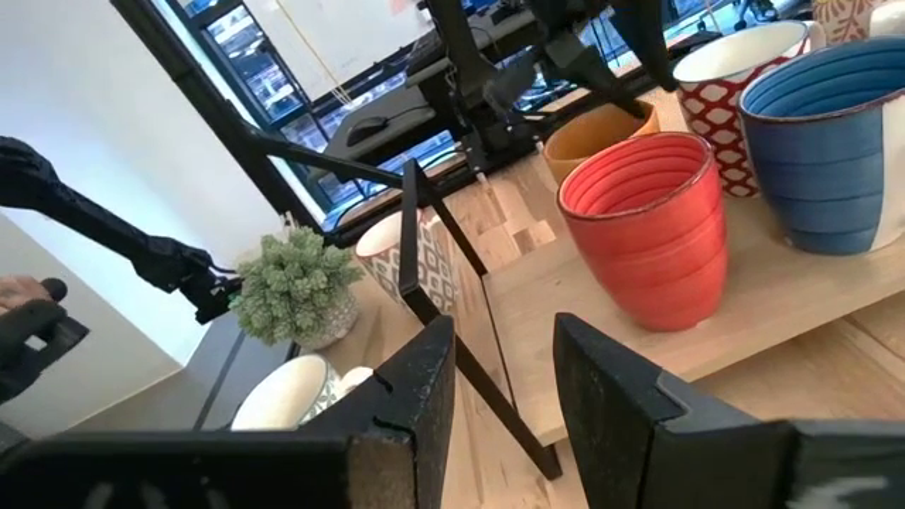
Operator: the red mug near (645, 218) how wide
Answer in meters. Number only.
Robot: 0.080
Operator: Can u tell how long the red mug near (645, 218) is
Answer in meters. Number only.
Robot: 0.122
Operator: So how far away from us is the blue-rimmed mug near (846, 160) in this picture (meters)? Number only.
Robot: 0.228
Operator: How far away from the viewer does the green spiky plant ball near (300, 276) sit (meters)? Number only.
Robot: 0.512
